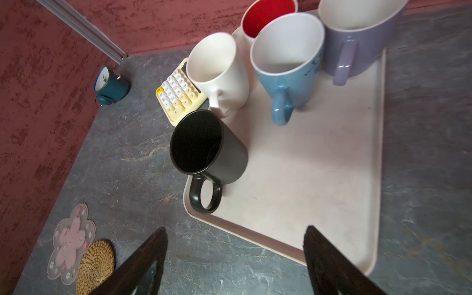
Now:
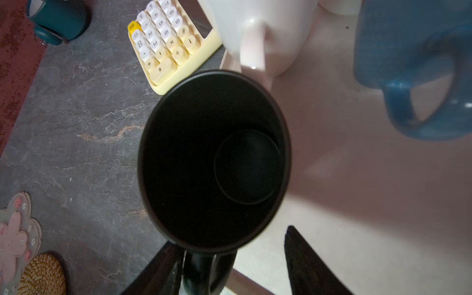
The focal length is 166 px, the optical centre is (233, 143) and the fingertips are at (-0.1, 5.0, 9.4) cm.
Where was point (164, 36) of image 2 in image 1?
[177, 94]
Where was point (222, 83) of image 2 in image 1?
[202, 114]
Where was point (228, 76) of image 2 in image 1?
[205, 112]
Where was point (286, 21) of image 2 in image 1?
[231, 86]
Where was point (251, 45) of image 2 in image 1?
[213, 98]
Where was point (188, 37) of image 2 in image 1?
[191, 93]
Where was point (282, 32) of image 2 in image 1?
[228, 91]
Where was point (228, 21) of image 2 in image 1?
[205, 90]
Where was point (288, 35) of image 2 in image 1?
[232, 91]
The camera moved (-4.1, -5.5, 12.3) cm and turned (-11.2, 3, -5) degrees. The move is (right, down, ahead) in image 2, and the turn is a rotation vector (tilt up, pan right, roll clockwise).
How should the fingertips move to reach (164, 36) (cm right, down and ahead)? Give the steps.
Match in image 1: (177, 94)
Lens distortion: small, but non-square pixels can throw off triangulation
Depth: about 21.0 cm
Right of the camera: about -8.6 cm
Down from the camera: about -12.6 cm
From the fingertips = (right, down, depth) - fingertips = (-8.6, -12.6, 21.0) - (-0.1, 5.0, 9.4) = (-8.5, -17.6, 11.6) cm
Would closing now pinch that exact spot? no
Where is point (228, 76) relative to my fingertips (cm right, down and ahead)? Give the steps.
Match in image 1: (205, 112)
Lens distortion: small
Without the rotation = (205, 112) rotated by (11.2, -3, 5) degrees = (198, 73)
Disparity in x = 198 - 228 = -30 px
Pixels from centre = 198 - 233 = -35 px
Depth = (focal length * move right - pixels from centre * move ahead) / disparity = (166 * (-4.1) - (-35) * 12.3) / (-30) = (-680.6 - (-430.5)) / (-30) = -250.1 / (-30) = 8.3 cm
Right of the camera: about -0.2 cm
Down from the camera: about -3.2 cm
From the fingertips = (right, down, depth) - fingertips = (-0.2, -3.2, 8.3) - (-0.1, 5.0, 9.4) = (-0.1, -8.2, -1.1) cm
Would closing now pinch that exact spot? no
